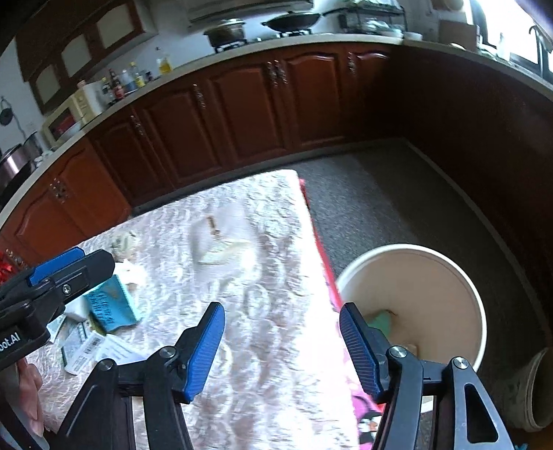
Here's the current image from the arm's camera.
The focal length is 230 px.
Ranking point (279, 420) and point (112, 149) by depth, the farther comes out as point (112, 149).
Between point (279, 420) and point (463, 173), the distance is 134.7 cm.
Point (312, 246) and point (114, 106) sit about 139.4 cm from each other.
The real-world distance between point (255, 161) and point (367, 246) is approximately 87.2 cm.
